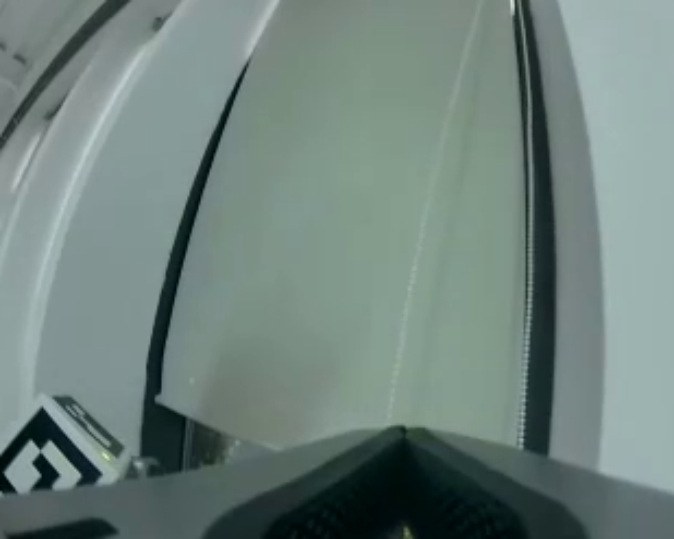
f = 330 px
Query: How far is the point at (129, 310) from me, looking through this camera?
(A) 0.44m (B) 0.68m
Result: (B)
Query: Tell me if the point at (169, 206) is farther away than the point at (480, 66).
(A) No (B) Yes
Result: (B)
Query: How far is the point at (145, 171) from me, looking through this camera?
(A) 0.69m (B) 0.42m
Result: (A)
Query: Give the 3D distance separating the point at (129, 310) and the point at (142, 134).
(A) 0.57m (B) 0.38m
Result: (B)
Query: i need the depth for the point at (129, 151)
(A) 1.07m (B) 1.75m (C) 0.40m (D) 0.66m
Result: (D)
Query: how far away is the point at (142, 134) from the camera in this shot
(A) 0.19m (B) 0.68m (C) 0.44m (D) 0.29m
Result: (B)
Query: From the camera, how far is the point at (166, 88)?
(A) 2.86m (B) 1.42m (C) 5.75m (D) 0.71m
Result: (D)
